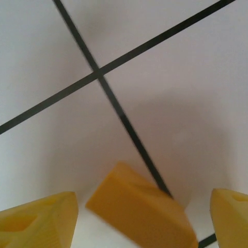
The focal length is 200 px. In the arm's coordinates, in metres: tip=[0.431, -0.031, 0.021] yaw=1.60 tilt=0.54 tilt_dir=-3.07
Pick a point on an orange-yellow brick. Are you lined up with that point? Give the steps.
Orange-yellow brick: pixel (139, 209)
Going straight down, the gripper lands at: (142, 201)
Error right in the picture ≈ -0.001 m
Error up in the picture ≈ 0.004 m
Picture right, in the arm's axes = (cos(yaw), sin(yaw)) = (cos(1.60), sin(1.60)) = (-0.029, 1.000)
Picture up, in the arm's axes = (-sin(yaw), cos(yaw)) = (-1.000, -0.029)
Move = error right × picture right + error up × picture up = -0.001 × (-0.029, 1.000) + 0.004 × (-1.000, -0.029) = (-0.004, -0.001) m
New position = tip + move = (0.431, -0.031) + (-0.004, -0.001) = (0.427, -0.032) m
Length of the move = √((-0.004)² + (-0.001)²) = 0.004 m
Lined up (within 0.02 m)? 0.004 < 0.02, so yes
